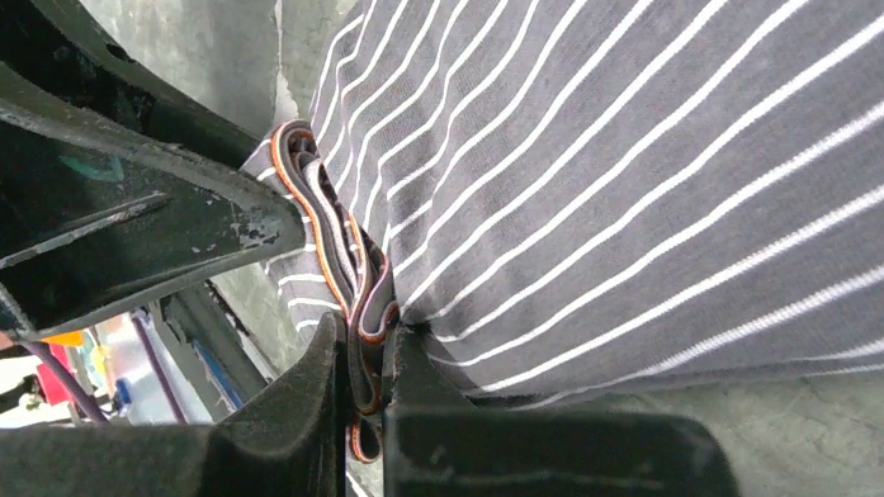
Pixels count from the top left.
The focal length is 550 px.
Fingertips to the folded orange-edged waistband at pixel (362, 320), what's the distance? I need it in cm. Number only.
1.7
